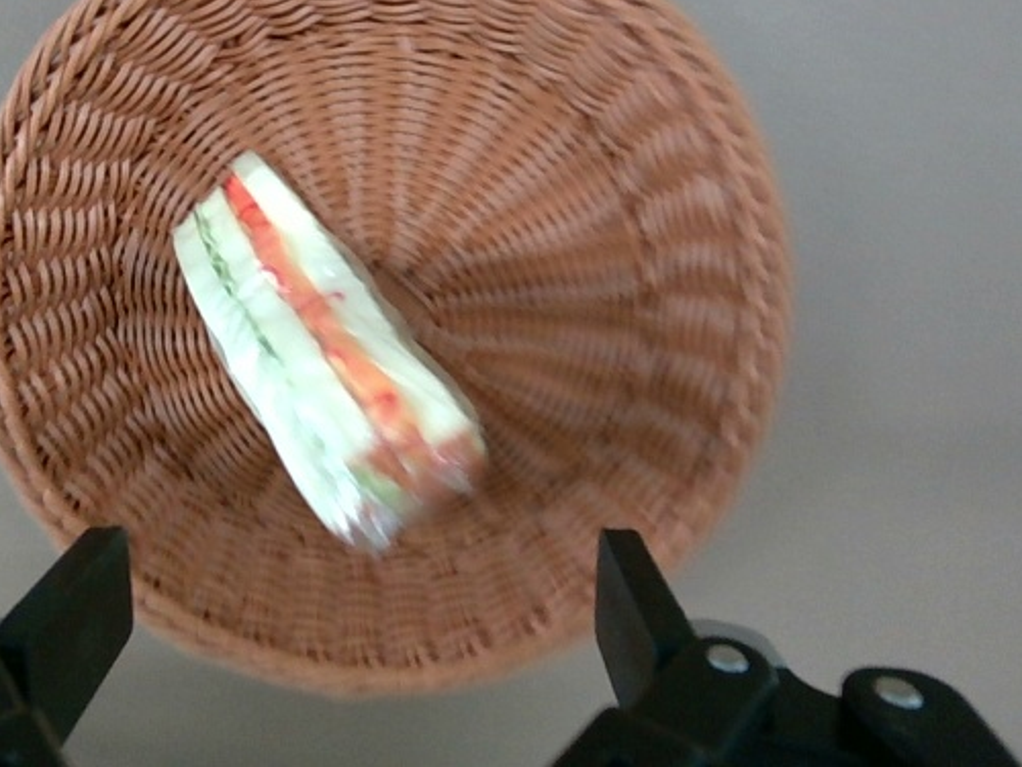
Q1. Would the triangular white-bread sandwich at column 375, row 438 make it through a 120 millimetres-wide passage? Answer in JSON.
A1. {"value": true}

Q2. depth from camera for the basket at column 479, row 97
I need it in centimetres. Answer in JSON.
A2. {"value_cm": 31.3}

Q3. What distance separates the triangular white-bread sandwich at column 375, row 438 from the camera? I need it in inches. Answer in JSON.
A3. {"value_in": 8.6}

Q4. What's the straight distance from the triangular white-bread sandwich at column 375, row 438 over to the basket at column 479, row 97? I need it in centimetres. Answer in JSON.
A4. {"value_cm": 15.4}

